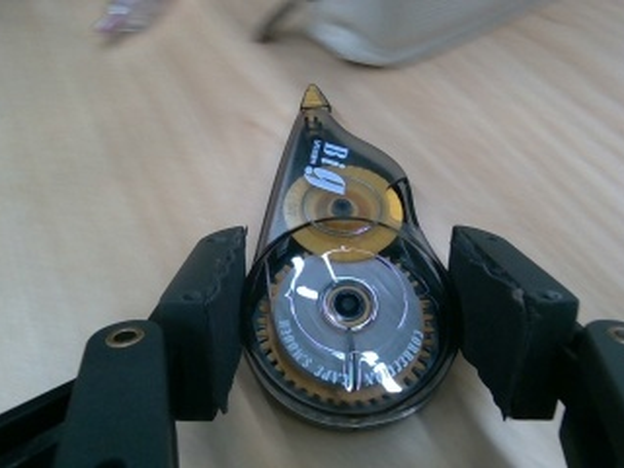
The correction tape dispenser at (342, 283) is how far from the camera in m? 0.085 meters
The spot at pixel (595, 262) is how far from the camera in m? 0.113 meters
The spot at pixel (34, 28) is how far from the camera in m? 0.182 meters
